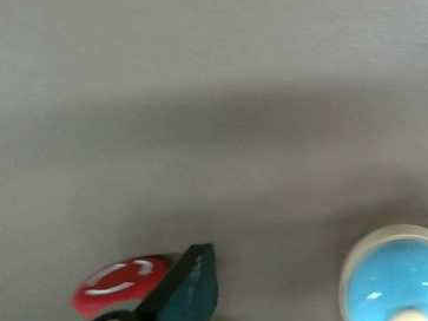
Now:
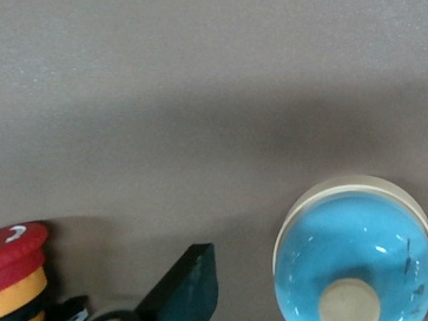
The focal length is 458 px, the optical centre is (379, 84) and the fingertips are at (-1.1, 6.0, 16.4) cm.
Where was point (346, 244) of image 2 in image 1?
[403, 281]
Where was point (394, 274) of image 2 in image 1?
out of view
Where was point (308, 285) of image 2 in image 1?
[374, 312]
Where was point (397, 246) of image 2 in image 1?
out of view
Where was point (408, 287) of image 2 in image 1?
out of view
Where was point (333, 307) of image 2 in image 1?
out of view
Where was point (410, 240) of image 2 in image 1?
out of view
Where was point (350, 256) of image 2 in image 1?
[407, 291]
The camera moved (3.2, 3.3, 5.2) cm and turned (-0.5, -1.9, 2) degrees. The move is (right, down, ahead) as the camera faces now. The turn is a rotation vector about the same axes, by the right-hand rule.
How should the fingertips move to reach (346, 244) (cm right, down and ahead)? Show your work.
Match in image 1: (403, 281)
Lens distortion: small
Without the rotation = (403, 281) rotated by (0.5, 1.9, -2) degrees = (425, 276)
Disparity in x = 425 - 346 = 79 px
Pixels from centre = 425 - 379 = 46 px
Depth = (focal length × move right - pixels from centre × move ahead) / disparity = (458 × 3.2 - 46 × 5.2) / 79 = (1465.6 - 239.2) / 79 = 1226.4 / 79 = 15.5 cm
Right of the camera = (x - centre x) × depth / focal length = (346 - 379) × 15.5 / 458 = -1.1 cm
Down from the camera = (y - centre y) × depth / focal length = (244 - 84) × 15.5 / 458 = 5.4 cm
Offset = (right, down, depth) - fingertips = (-1.1, 5.4, 15.5) - (-1.1, 6.0, 16.4) = (0.0, -0.6, -0.9) cm
If I closed now, would that point be between the fingertips? yes
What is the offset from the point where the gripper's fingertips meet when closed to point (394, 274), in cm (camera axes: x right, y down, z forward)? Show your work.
Match in image 1: out of view, so can't triangulate
Depth by eye ≈ 15.0 cm
Right of the camera = (x - centre x) × depth / focal length = (394 - 379) × 15.0 / 458 = 0.5 cm
Down from the camera = (y - centre y) × depth / focal length = (274 - 84) × 15.0 / 458 = 6.2 cm
Offset = (right, down, depth) - fingertips = (0.5, 6.2, 15.0) - (-1.1, 6.0, 16.4) = (1.6, 0.2, -1.4) cm
If I closed now, would that point be between the fingertips? yes
